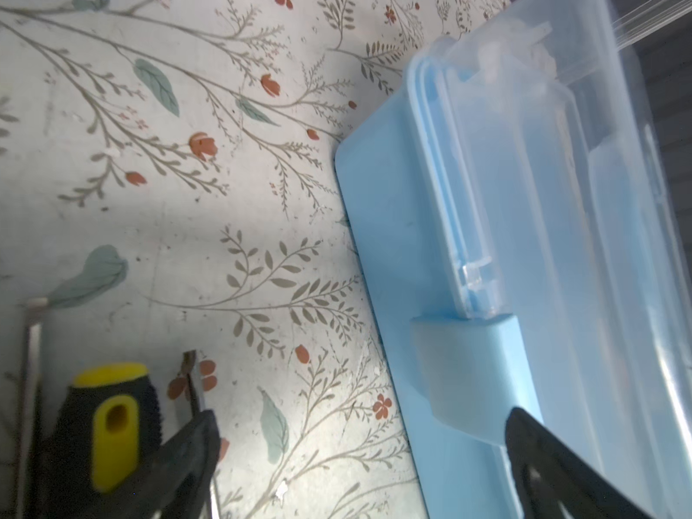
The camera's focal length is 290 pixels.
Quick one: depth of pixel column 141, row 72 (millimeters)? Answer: ~125 mm
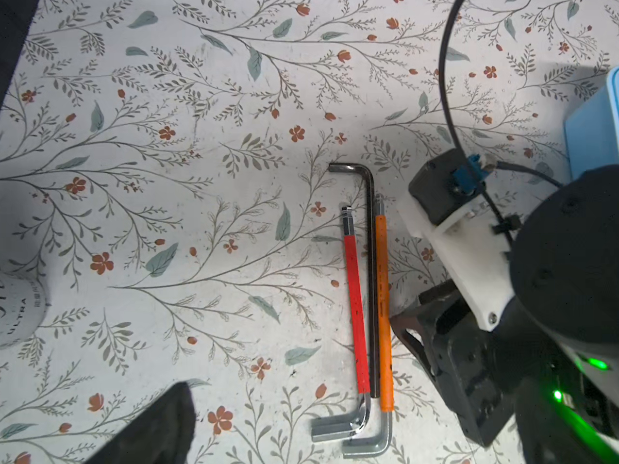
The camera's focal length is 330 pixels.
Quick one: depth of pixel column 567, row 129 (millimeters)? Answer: ~319 mm
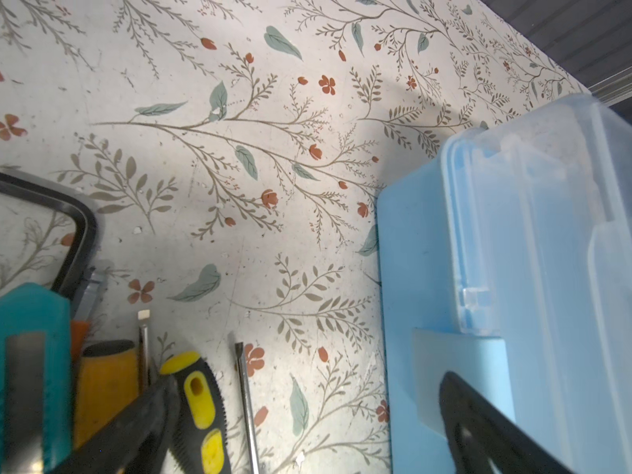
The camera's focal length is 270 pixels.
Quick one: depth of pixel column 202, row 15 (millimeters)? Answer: ~178 mm
